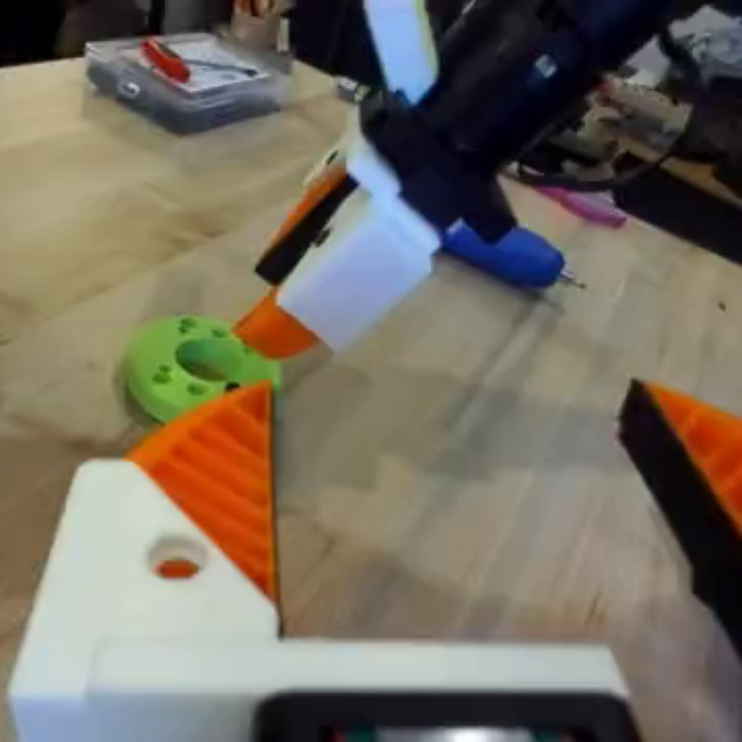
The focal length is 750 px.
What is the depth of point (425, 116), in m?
0.286
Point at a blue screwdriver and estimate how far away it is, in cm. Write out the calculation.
Location: (524, 260)
Opposite edges: (505, 282), (530, 232)
Span in pixels = √((530 − 505)² + (282 − 232)²) = 56 px
Actual span ≈ 4.6 cm
Distance = focal length × actual span / span in pixels = 750 × 4.6 / 56 = 61.6 cm
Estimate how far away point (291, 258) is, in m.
0.365
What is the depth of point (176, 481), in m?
0.130
